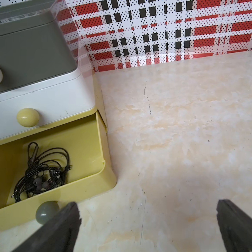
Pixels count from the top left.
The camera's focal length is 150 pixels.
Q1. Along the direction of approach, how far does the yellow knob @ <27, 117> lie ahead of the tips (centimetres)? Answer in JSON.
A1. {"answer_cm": 14.8}

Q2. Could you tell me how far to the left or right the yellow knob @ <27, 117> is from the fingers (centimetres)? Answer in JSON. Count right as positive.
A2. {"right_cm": -18.9}

